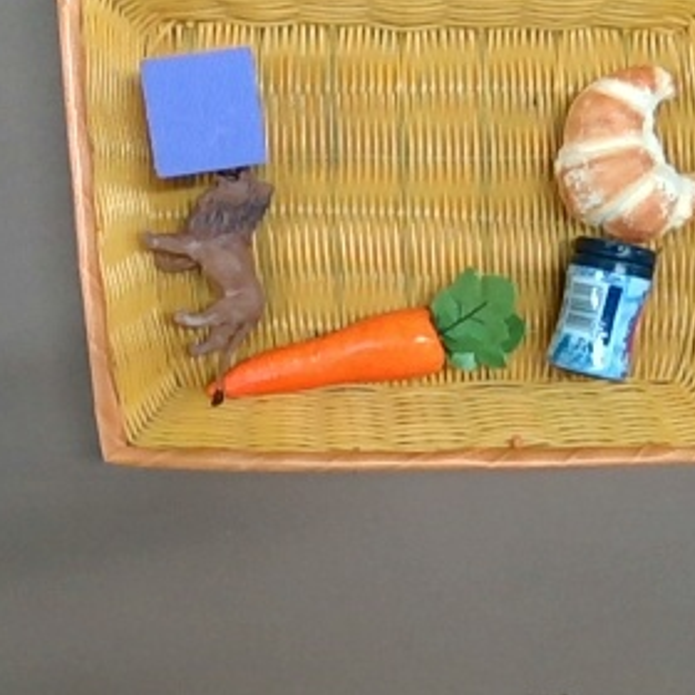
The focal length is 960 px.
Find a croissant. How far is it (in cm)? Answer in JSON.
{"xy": [616, 177], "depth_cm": 53.1}
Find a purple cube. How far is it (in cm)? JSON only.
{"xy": [202, 95], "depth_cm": 50.2}
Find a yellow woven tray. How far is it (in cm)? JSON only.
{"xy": [423, 58], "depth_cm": 55.6}
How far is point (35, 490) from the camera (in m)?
0.586
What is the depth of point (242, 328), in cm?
57.0
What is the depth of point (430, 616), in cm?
59.5
